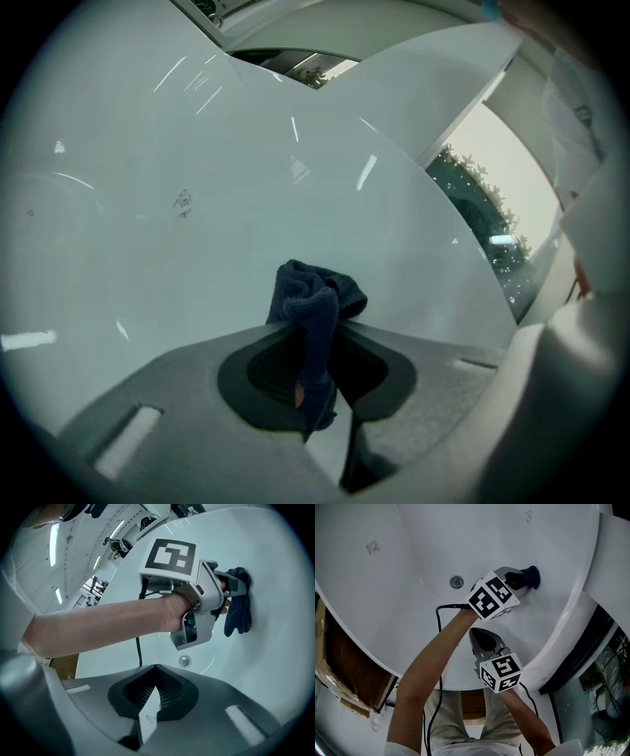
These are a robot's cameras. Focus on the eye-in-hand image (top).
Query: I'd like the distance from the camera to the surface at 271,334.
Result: 7.2 centimeters
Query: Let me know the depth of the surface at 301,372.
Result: 9.2 centimeters
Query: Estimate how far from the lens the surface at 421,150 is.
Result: 14.1 centimeters
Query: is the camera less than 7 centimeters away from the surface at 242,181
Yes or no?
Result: no
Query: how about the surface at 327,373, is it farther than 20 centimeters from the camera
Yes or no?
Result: no
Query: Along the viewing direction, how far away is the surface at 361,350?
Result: 6.3 centimeters
